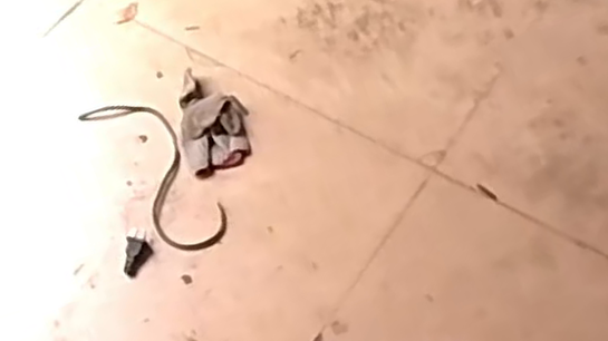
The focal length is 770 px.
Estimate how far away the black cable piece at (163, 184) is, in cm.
101.5
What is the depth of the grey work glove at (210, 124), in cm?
103.6
